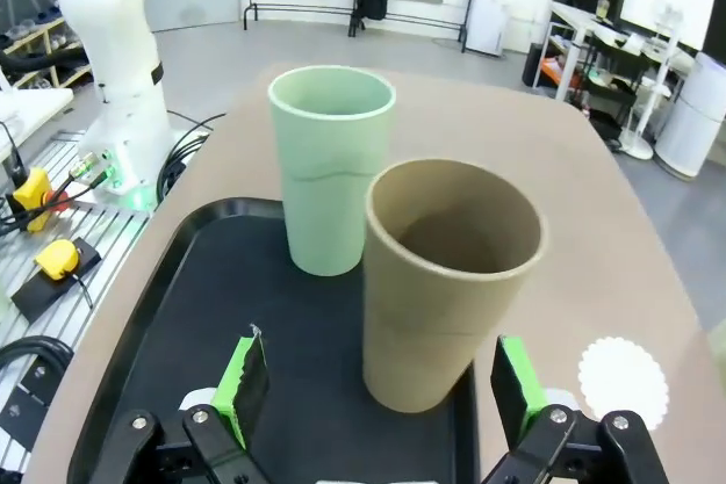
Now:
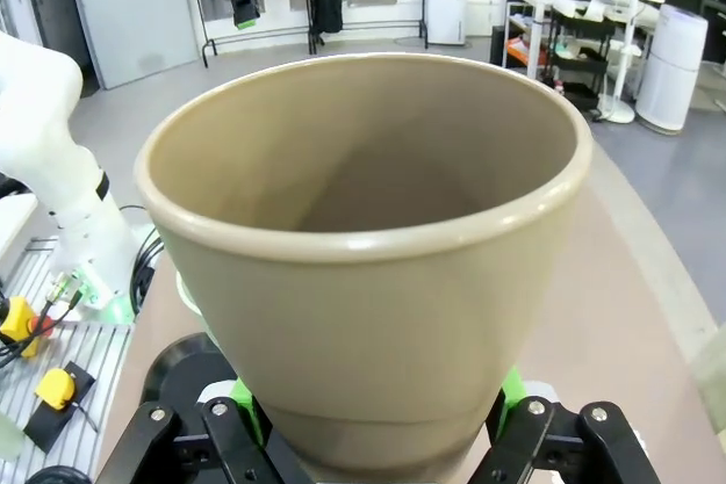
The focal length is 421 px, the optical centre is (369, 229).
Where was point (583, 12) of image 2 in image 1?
[622, 44]
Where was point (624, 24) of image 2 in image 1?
[659, 64]
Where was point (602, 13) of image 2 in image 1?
[640, 48]
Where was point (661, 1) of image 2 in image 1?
[699, 49]
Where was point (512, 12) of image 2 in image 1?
[553, 32]
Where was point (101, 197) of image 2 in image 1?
[154, 81]
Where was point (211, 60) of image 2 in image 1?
[251, 24]
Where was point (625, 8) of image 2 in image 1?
[662, 49]
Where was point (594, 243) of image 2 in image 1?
[618, 205]
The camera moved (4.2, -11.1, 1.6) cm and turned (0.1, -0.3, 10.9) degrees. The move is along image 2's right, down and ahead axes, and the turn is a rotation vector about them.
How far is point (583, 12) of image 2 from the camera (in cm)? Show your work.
Same point in image 1: (622, 44)
Lens distortion: too large to triangulate
Depth ≈ 216.2 cm
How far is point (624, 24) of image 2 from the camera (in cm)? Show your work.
Same point in image 1: (659, 64)
Lens distortion: too large to triangulate
Depth ≈ 210.9 cm
